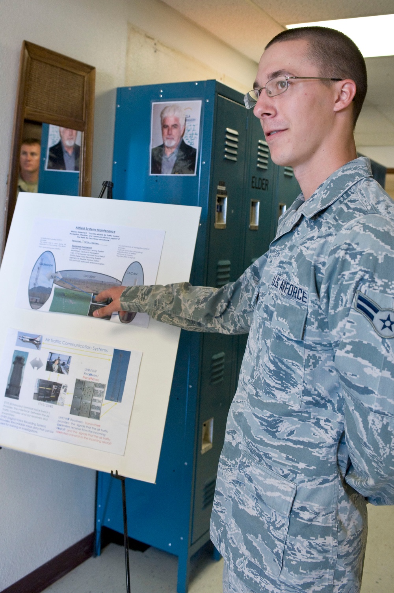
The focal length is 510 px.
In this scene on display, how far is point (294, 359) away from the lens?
102cm

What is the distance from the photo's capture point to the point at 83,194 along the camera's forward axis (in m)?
2.13

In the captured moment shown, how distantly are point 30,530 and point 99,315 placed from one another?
42.3 inches

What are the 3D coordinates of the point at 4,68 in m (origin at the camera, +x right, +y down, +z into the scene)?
(-0.68, -0.80, 1.78)

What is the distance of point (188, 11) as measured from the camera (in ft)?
8.50

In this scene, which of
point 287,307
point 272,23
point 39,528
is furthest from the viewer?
point 272,23

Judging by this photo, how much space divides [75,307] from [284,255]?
82 centimetres

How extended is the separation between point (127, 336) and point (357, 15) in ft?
6.92

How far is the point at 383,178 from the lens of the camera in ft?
19.7

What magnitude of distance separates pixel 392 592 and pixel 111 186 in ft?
7.10

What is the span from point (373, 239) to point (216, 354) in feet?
4.67

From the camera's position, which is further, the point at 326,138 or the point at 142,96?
the point at 142,96

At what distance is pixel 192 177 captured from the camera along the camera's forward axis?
208 centimetres

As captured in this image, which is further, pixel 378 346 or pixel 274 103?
pixel 274 103

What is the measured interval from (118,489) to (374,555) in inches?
54.3

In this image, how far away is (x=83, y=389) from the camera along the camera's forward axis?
5.23 ft

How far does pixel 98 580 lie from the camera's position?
2.23 meters

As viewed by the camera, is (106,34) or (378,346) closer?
(378,346)

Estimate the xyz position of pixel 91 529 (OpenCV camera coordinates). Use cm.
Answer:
(-50, 110, 240)

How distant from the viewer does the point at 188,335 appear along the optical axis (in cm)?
213

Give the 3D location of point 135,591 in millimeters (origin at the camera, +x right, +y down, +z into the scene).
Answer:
(-267, 1282, 2199)

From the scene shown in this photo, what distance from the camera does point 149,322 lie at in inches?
62.8

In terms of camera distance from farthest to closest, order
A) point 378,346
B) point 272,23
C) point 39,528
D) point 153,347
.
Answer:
point 272,23 → point 39,528 → point 153,347 → point 378,346
